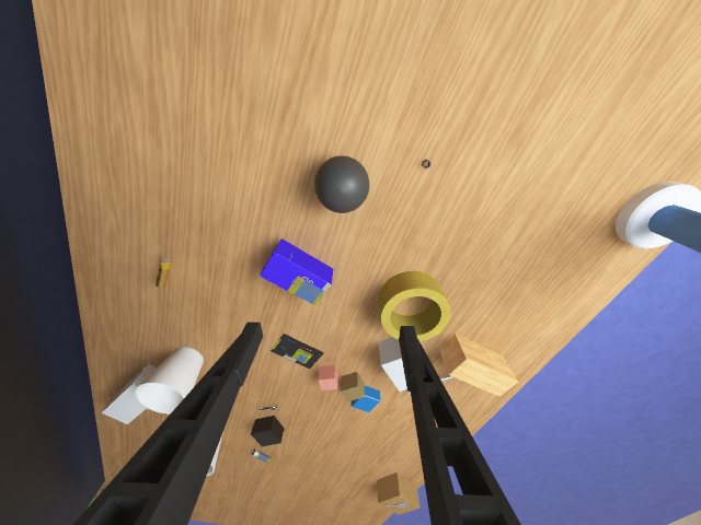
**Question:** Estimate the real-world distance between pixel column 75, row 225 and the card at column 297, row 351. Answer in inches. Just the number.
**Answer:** 15.3

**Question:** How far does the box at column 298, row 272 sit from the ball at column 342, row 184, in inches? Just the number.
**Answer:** 5.6

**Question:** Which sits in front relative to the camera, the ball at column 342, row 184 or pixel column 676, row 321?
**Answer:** ball at column 342, row 184

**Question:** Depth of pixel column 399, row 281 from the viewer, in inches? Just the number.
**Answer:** 16.4

